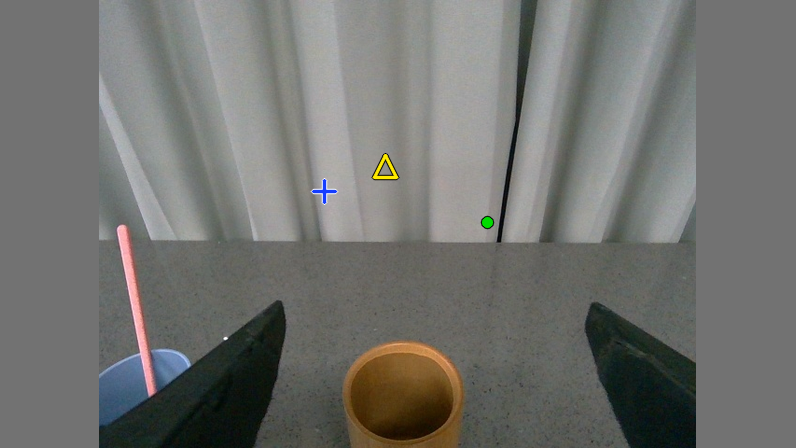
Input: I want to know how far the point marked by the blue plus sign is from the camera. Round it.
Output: 62 centimeters
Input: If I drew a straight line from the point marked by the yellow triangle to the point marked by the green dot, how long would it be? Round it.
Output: 20 centimeters
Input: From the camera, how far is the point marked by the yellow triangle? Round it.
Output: 60 centimeters
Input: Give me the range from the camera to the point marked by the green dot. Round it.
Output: 63 centimeters
